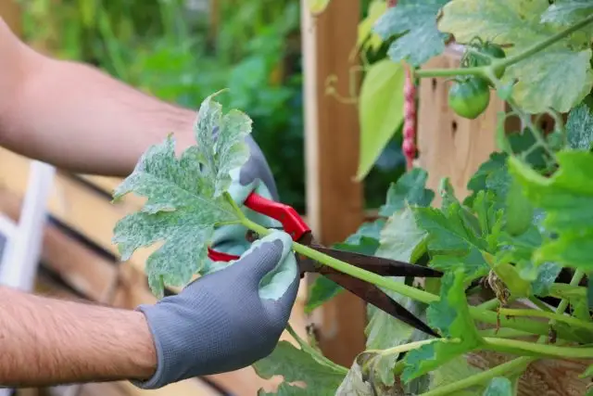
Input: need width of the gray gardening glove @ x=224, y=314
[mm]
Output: ~100 millimeters
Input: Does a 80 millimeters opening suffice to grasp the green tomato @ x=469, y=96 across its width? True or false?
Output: true
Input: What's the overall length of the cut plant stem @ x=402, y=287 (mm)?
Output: ~316 millimeters
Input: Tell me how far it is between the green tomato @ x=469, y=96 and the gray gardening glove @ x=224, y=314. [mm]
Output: ~322 millimeters
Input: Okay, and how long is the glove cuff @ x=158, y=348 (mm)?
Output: ~82 millimeters
